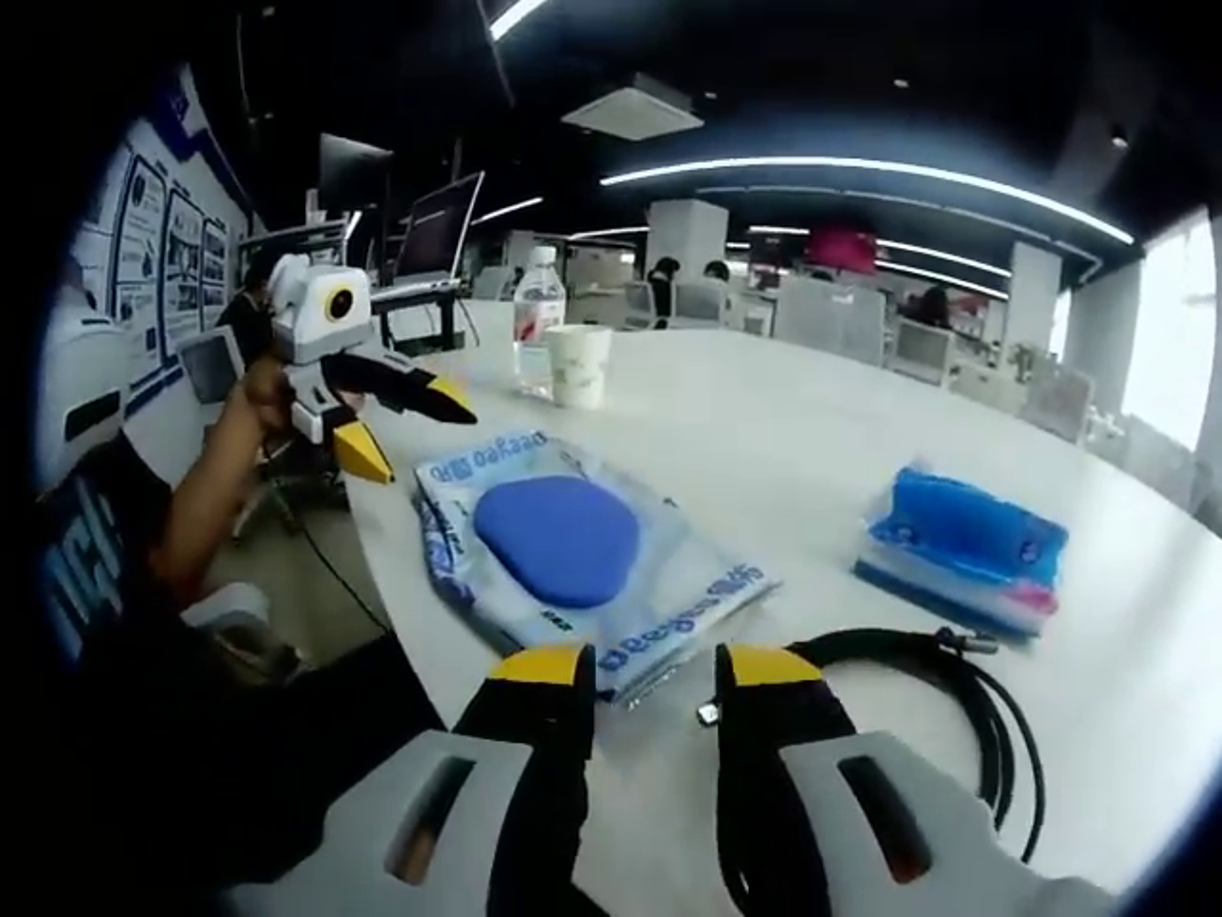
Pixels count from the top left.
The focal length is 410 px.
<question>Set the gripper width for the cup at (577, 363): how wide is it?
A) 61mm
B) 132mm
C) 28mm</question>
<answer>A) 61mm</answer>
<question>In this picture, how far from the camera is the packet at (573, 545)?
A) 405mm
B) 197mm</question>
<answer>B) 197mm</answer>
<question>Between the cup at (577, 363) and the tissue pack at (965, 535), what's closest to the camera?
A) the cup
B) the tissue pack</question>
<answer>B) the tissue pack</answer>
